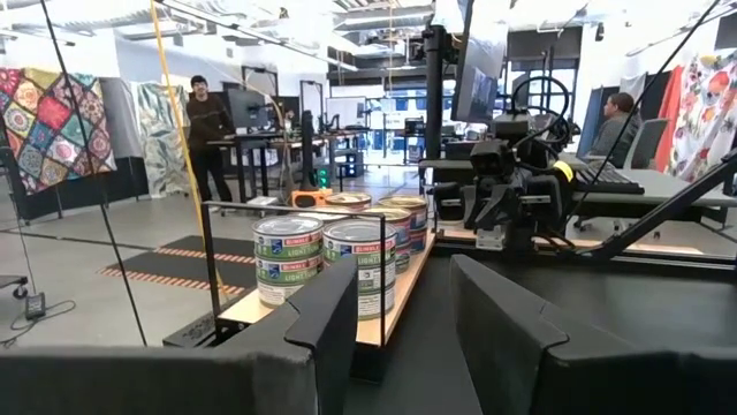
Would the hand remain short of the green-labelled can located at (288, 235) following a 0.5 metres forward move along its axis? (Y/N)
N.

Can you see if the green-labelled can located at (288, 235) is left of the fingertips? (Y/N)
Y.

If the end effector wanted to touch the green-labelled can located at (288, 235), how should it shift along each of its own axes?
Left 0.105 metres, down 0.115 metres and forward 0.291 metres.

